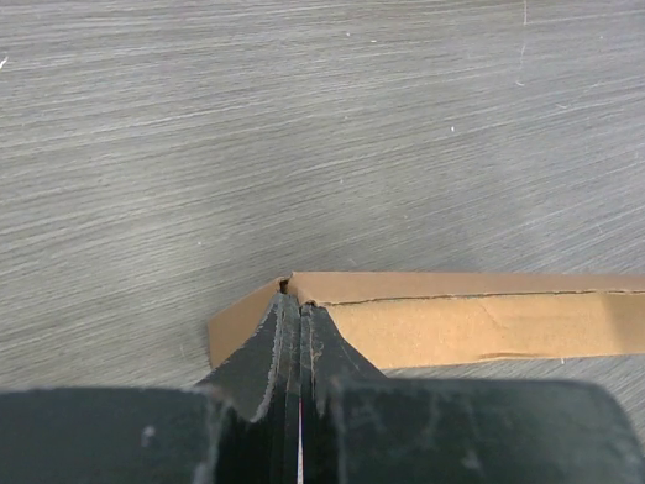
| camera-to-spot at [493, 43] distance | 427 mm |
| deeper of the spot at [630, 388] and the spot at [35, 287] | the spot at [630, 388] |
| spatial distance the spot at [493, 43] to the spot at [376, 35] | 119 mm |
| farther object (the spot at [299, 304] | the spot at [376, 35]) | the spot at [376, 35] |
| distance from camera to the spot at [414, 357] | 169 mm |
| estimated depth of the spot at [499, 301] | 186 mm |
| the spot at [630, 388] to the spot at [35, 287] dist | 429 mm |
